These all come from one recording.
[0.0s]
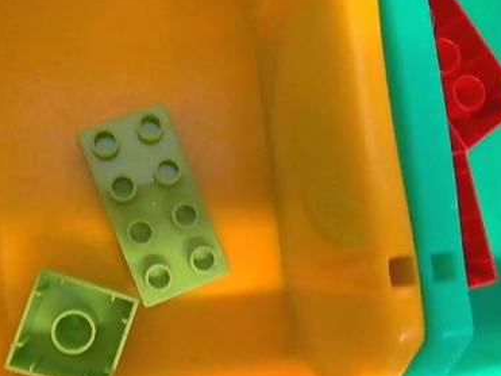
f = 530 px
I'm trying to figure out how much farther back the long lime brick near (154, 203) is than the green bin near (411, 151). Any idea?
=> 49 mm.
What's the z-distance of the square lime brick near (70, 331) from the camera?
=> 158 mm.
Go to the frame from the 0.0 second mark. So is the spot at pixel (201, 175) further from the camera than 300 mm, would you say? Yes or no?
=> No.
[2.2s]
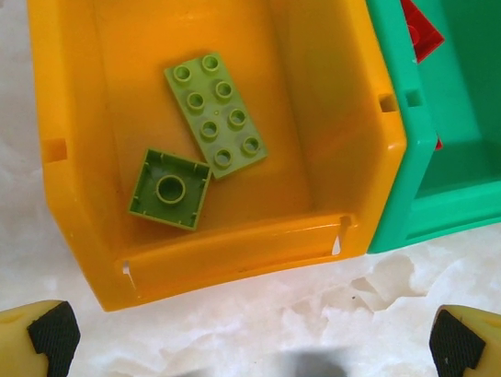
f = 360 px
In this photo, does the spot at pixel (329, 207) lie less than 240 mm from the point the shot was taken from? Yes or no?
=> Yes.
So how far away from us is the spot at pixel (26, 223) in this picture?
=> 174 mm.
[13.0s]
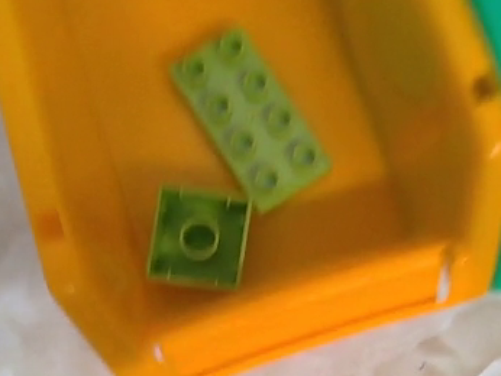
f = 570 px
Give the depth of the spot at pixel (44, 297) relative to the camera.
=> 211 mm.
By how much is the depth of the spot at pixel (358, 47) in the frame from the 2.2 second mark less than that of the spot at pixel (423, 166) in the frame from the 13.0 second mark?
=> 46 mm.
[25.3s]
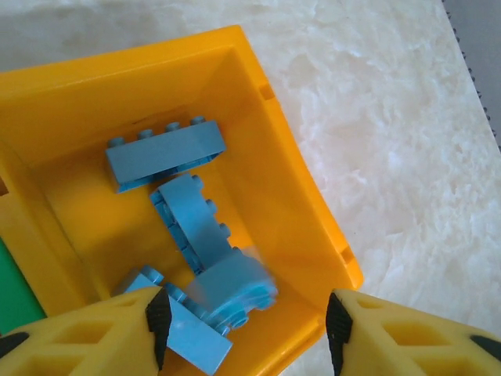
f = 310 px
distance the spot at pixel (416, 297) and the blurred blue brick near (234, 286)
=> 212 mm.
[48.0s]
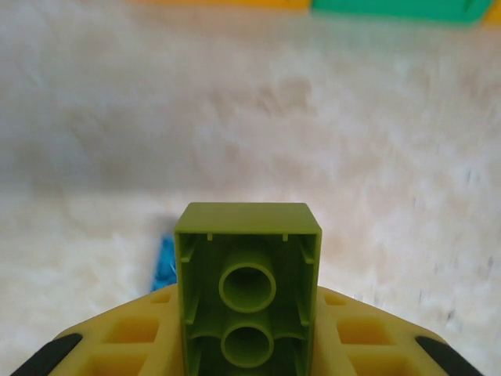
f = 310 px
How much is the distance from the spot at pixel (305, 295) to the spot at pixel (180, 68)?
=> 191 mm.
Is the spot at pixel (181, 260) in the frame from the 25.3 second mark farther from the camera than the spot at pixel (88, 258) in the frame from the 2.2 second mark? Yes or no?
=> Yes.
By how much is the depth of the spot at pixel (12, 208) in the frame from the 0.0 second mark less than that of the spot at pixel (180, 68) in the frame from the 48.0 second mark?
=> 38 mm.
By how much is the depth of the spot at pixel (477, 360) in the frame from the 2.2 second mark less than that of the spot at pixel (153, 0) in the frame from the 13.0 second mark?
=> 151 mm.
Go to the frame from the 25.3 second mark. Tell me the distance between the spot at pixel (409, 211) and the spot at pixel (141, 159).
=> 251 mm.
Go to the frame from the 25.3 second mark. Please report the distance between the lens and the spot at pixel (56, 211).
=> 165 mm.
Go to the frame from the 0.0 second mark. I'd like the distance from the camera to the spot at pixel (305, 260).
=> 171 mm.
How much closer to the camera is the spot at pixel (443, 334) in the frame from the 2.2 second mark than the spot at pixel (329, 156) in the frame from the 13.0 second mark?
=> 129 mm.
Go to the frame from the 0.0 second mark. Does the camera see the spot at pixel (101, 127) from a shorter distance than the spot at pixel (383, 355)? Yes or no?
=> No.
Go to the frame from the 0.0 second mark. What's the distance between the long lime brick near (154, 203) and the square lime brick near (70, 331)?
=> 49 mm.
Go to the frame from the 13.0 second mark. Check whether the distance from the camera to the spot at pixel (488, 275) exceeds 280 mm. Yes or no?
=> No.
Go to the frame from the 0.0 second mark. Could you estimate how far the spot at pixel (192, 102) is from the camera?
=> 197 mm.
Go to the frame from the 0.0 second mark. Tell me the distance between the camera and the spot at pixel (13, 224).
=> 178 mm.
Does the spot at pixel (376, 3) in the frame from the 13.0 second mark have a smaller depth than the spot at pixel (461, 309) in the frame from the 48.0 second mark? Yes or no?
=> Yes.
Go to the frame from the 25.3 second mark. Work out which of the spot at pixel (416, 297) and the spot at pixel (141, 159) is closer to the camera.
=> The spot at pixel (141, 159).
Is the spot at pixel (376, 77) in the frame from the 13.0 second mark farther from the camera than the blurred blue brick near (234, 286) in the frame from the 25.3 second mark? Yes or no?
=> Yes.
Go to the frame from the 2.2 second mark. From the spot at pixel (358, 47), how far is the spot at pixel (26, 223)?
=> 169 mm.
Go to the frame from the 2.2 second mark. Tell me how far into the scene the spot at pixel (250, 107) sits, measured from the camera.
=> 202 mm.
